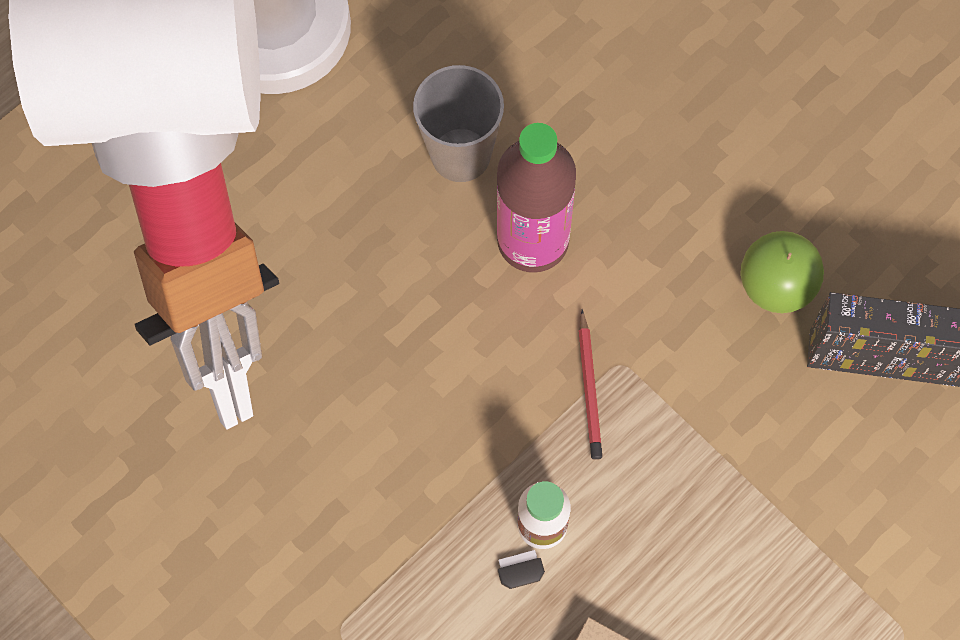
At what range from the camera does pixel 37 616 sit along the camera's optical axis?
2.371 metres

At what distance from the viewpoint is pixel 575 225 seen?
5.061 feet

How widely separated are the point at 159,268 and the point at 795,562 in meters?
0.666

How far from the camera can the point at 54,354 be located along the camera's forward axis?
1.506 metres

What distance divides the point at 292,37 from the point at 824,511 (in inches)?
25.17

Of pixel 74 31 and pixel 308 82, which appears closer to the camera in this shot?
pixel 74 31

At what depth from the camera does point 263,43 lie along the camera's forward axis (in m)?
1.557

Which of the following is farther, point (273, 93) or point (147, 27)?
point (273, 93)

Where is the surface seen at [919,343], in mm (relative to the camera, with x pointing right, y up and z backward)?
(363, -19, -1400)

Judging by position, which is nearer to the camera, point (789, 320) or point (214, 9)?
point (214, 9)

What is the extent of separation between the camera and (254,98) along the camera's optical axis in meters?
0.957

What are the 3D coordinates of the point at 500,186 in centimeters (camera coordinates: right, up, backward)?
(1.7, 11.0, -139.8)

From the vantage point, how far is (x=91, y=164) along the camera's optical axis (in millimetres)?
1568

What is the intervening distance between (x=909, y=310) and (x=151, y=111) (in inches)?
28.99

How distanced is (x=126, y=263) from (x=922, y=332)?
2.301ft

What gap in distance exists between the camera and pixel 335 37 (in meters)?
1.570

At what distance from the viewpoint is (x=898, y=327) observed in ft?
4.607
